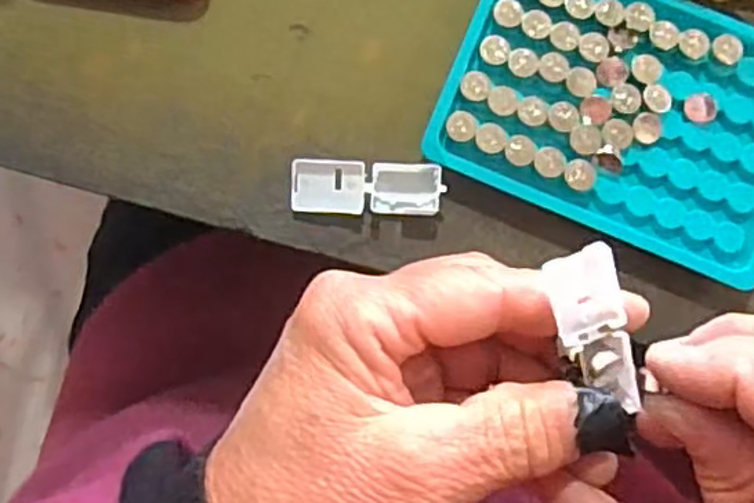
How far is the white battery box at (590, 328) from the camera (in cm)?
22.4
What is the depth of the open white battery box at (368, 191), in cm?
29.3
